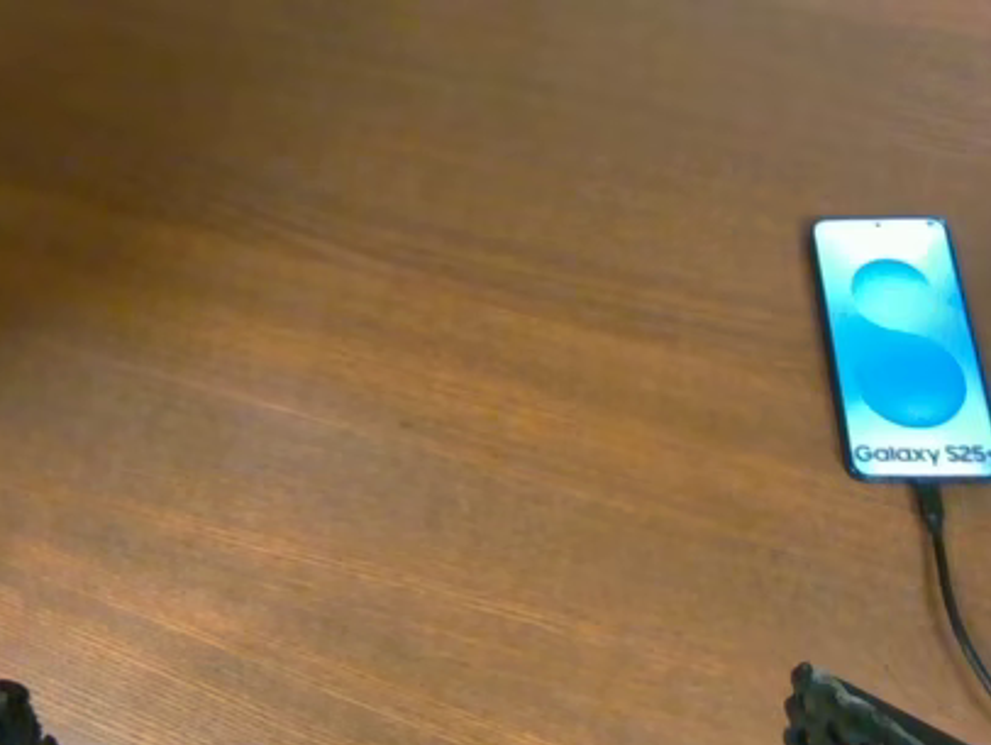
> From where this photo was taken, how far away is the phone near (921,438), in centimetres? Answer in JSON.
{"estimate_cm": 40.6}
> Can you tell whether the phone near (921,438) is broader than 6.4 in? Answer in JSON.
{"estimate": false}
